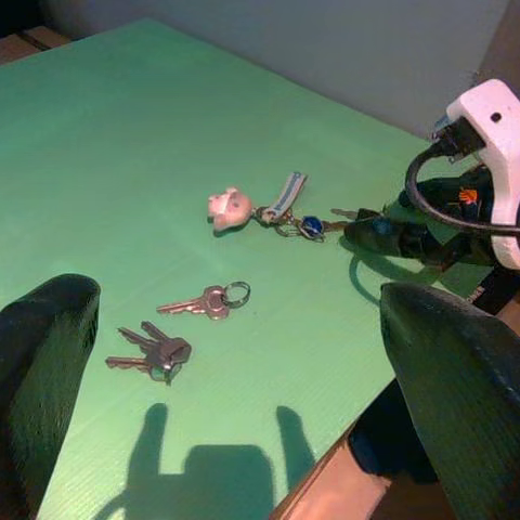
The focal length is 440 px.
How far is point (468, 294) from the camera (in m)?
0.328
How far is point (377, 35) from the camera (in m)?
0.436
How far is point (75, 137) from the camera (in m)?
0.468
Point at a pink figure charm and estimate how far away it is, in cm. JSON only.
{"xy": [232, 206], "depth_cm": 36.0}
